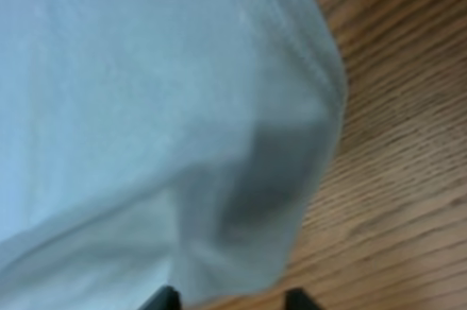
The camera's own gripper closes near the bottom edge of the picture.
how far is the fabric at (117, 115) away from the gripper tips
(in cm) about 10.6cm
